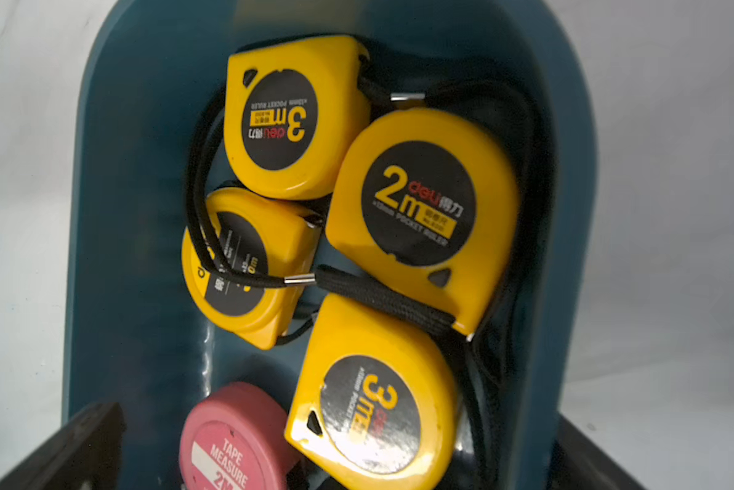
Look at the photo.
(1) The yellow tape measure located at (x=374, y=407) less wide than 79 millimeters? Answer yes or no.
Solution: Yes
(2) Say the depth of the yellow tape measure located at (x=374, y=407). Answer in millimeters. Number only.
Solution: 120
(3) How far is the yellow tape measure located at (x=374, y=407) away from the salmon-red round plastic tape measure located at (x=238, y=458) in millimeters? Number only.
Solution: 71
